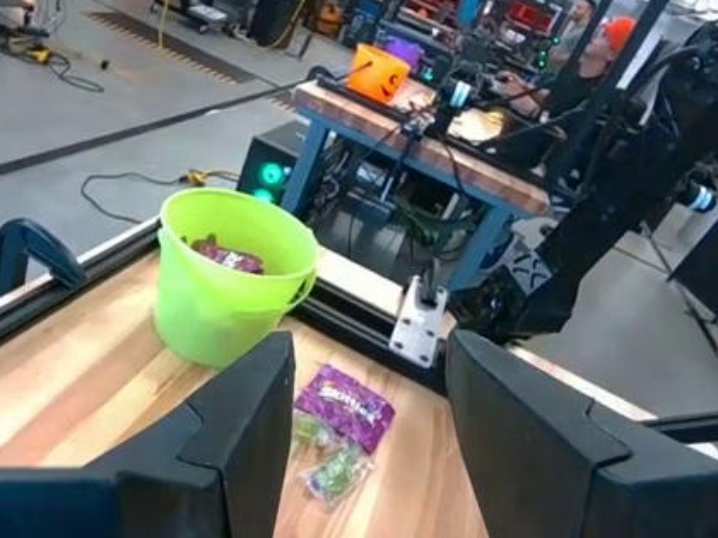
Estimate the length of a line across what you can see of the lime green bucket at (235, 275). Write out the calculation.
True span ≈ 13.6 cm
Edges: (157, 275), (314, 281)
Span in pixels = sqrt((314 - 157)^2 + (281 - 275)^2) = 157 px
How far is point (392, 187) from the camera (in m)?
2.734
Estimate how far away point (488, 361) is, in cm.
9.0
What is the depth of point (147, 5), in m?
5.508
